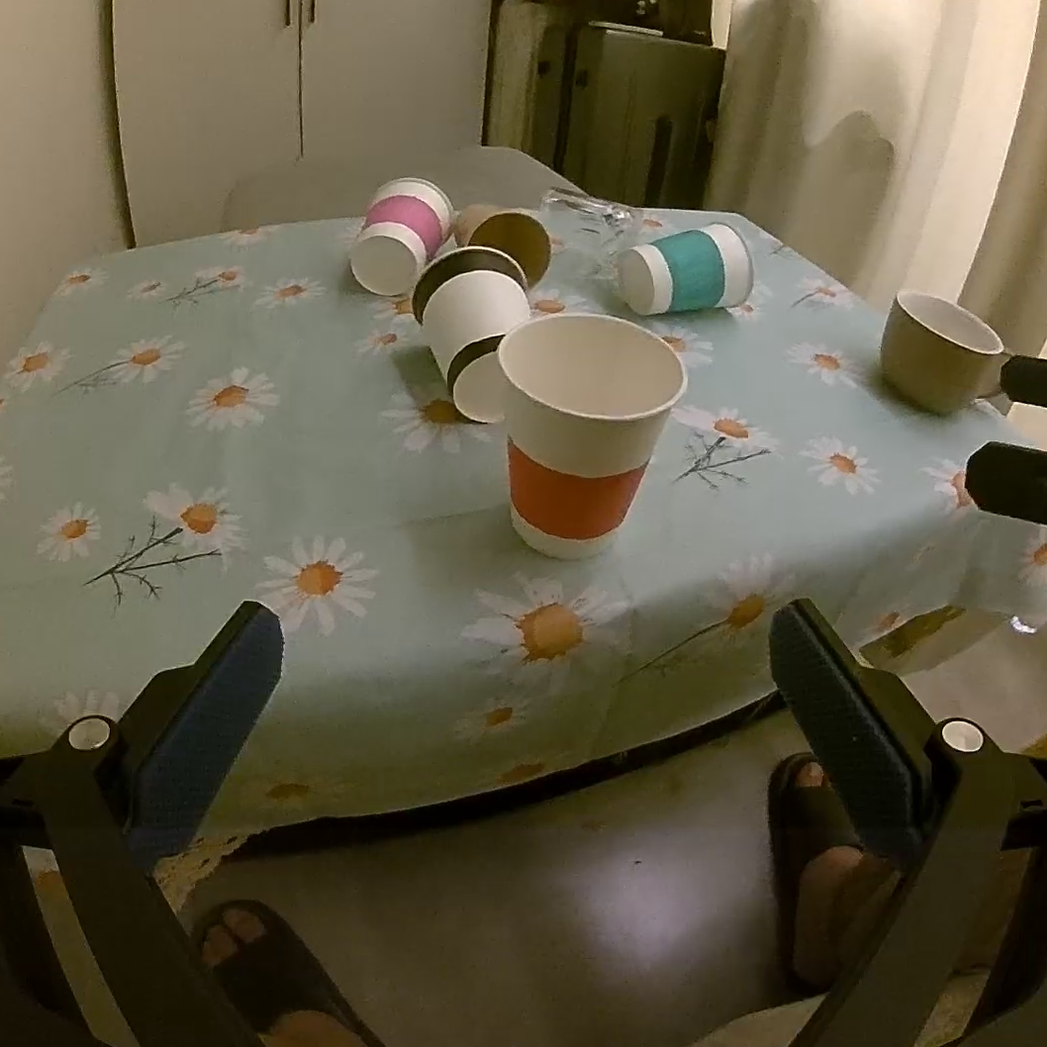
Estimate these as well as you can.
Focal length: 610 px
Q1. right or left: where does the orange-banded cup @ [595, 389] have to go to get to the daisy-print cloth @ [210, 425]?
[1] right
[2] left
A1. [2]

Q2. Is a gripper opening of 9 cm too small to fit around the orange-banded cup @ [595, 389]?
[1] Yes
[2] No
A2. [2]

Q3. Getting the daisy-print cloth @ [210, 425] to the teal-banded cup @ [688, 268] means moving it which way on screen, right or left?
[1] right
[2] left
A3. [1]

Q4. To be at the teal-banded cup @ [688, 268], must the orange-banded cup @ [595, 389] go farther from the camera or closer to it?
[1] closer
[2] farther
A4. [2]

